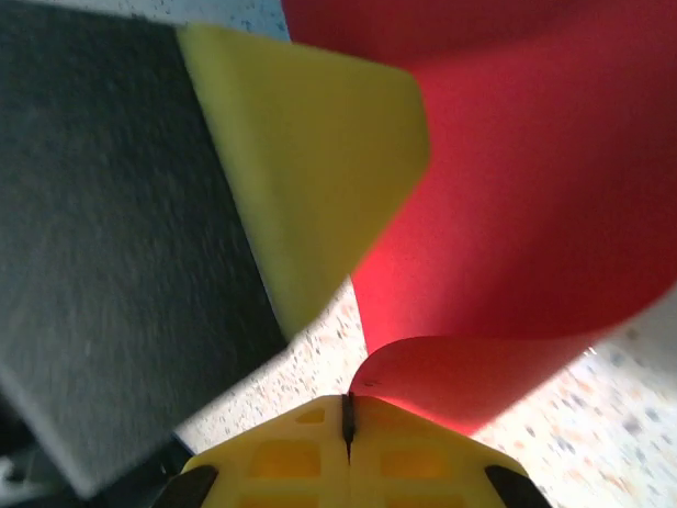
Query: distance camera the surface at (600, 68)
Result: about 7.6 cm
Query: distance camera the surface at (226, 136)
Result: about 4.2 cm
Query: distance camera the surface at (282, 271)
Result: about 4.8 cm
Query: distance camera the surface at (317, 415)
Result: about 8.0 cm
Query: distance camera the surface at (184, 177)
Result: about 4.3 cm
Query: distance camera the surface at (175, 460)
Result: about 39.6 cm
